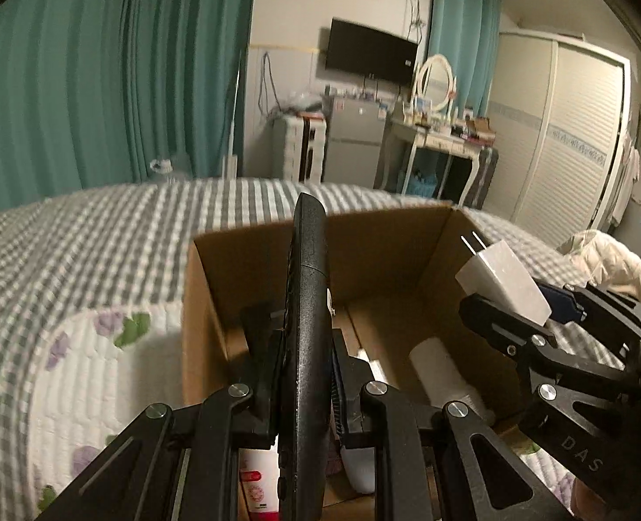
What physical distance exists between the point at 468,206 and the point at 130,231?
255.4 centimetres

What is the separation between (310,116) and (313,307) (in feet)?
5.42

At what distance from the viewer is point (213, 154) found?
1.84m

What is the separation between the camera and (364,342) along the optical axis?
23.0 centimetres

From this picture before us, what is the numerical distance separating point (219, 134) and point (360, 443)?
2.11 m

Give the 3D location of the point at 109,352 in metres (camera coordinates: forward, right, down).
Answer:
(0.169, -0.180, 0.078)

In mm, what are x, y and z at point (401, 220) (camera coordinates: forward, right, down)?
(206, 64, -32)

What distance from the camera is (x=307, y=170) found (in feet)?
5.48

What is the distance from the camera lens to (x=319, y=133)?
1531mm

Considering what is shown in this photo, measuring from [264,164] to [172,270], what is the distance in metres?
1.88

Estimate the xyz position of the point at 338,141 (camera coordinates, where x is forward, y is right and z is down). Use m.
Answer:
(1.630, 0.127, -0.768)

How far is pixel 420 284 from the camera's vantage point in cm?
27.3

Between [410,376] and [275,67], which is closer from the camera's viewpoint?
[410,376]

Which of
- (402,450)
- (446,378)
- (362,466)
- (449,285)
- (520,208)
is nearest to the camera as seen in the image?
(402,450)

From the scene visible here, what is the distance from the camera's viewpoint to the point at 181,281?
0.25 metres

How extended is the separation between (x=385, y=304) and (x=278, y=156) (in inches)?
64.43

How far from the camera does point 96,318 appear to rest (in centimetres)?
18.7

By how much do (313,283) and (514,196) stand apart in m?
2.57

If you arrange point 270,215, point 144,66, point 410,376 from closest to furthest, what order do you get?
point 410,376 < point 270,215 < point 144,66

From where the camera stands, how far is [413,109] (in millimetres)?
1769

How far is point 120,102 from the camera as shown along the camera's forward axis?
1.26 metres

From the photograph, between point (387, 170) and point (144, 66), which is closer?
point (144, 66)

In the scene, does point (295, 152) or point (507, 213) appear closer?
point (295, 152)
